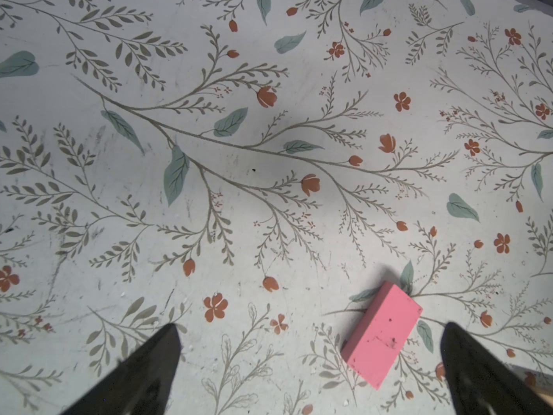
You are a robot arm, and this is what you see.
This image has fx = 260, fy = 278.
the pink block separation from fingertips: 4 inches.
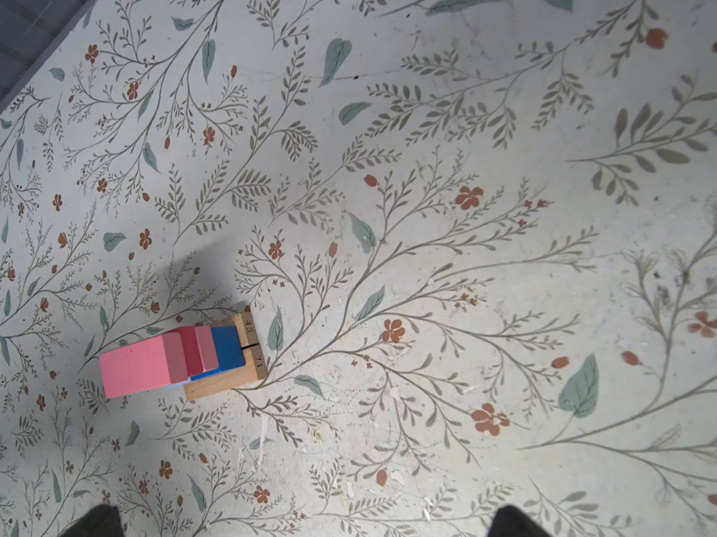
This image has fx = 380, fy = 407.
the tower located at <183, 356> separation from fingertips: 6 inches.
